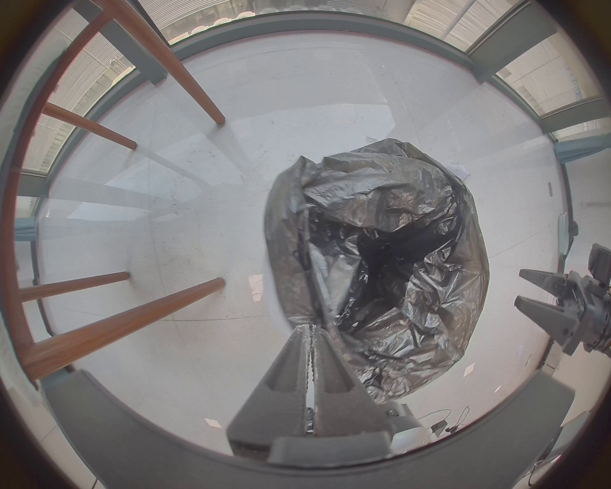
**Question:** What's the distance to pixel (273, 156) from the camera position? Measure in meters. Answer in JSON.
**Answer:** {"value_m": 0.348}

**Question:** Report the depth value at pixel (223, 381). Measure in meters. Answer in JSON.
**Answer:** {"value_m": 0.399}

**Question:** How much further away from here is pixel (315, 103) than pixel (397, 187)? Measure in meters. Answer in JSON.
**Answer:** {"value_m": 0.229}

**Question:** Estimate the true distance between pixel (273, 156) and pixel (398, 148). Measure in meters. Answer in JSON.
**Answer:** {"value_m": 0.289}

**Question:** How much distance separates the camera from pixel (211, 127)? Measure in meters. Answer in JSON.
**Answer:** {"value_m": 0.330}

